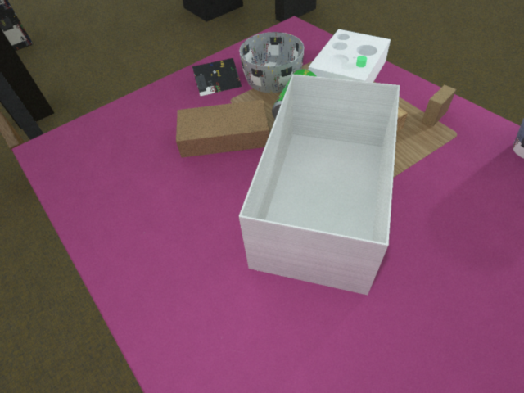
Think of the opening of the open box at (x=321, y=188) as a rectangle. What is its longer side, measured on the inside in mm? 306
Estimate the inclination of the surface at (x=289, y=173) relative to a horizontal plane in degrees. 0
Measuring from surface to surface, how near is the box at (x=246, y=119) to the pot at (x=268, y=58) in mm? 75
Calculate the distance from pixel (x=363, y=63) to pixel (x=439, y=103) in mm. 179
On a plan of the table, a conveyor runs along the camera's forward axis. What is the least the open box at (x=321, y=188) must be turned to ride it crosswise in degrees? 75
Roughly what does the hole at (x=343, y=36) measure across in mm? 31
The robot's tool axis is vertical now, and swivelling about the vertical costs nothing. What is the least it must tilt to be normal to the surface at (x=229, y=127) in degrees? 0
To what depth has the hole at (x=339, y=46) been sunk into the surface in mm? 15
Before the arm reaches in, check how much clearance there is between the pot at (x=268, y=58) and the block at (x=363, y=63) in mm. 22
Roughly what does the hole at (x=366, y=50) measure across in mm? 46
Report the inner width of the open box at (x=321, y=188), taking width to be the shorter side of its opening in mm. 175
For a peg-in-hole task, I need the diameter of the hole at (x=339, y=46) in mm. 36
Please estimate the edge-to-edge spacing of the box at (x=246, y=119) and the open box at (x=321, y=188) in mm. 35
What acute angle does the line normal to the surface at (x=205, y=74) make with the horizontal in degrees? 65
